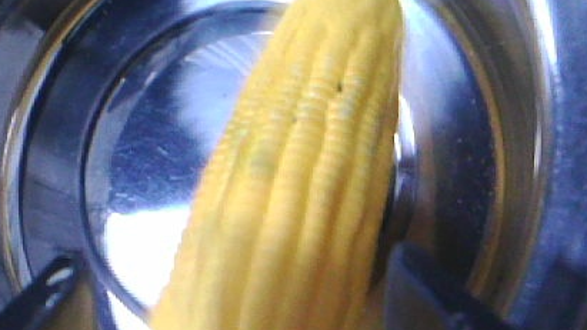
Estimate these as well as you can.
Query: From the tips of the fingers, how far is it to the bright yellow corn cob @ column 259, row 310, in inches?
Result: Right now, the bright yellow corn cob @ column 259, row 310 is 2.4in from the gripper tips.
